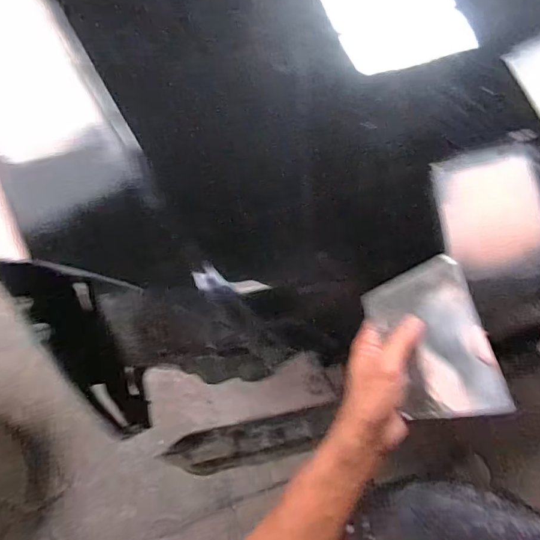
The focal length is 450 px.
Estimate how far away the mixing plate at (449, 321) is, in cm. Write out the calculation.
Edge pixels: (433, 257), (496, 416)
Actual size ≈ 16.0 cm
Apparent size = √((496 − 433)² + (416 − 257)²) = 171 px
Distance from the camera = focal length × actual size ÷ apparent size = 450 × 16.0 ÷ 171 = 42.1 cm
